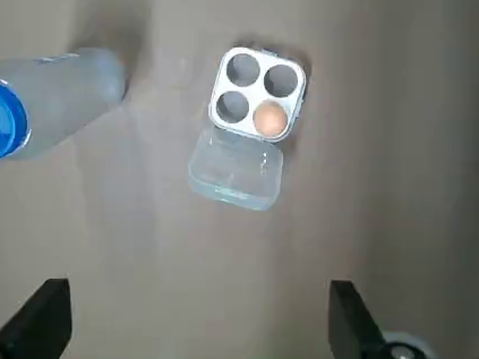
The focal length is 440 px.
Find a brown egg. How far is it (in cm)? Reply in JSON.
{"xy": [271, 118], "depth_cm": 51.4}
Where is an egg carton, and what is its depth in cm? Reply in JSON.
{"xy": [253, 76], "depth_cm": 53.5}
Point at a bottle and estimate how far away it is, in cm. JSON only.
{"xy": [16, 107], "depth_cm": 34.5}
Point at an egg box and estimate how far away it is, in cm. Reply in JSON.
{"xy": [236, 163], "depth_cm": 51.7}
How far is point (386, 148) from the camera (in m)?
0.565
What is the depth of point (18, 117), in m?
0.345
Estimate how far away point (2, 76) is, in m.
0.359
